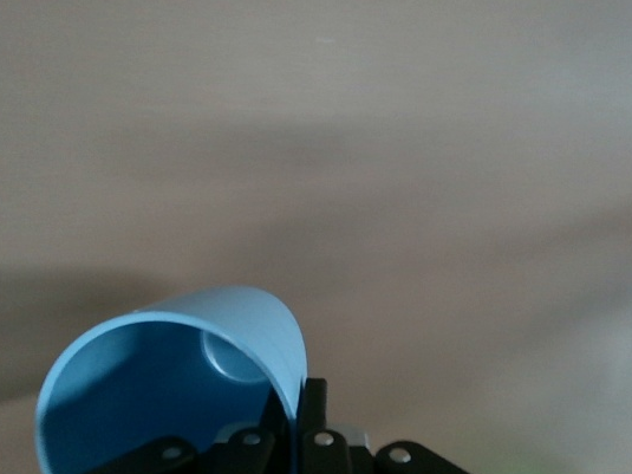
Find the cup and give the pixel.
(x=170, y=387)
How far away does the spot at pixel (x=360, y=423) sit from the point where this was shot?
Estimated at 407 millimetres.
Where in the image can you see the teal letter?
This image doesn't seem to have a teal letter in it.
